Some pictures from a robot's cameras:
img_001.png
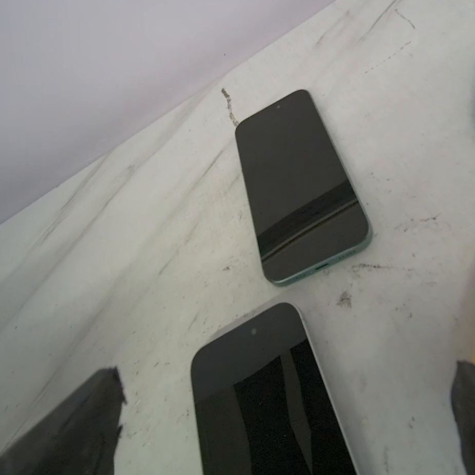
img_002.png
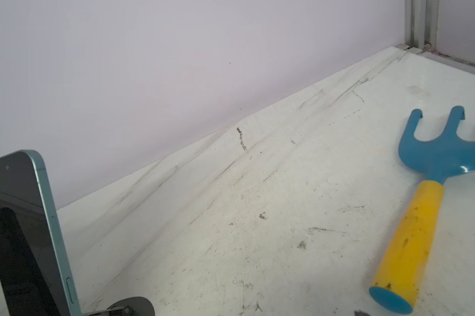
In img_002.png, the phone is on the left.
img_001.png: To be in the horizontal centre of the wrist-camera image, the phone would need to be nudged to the left.
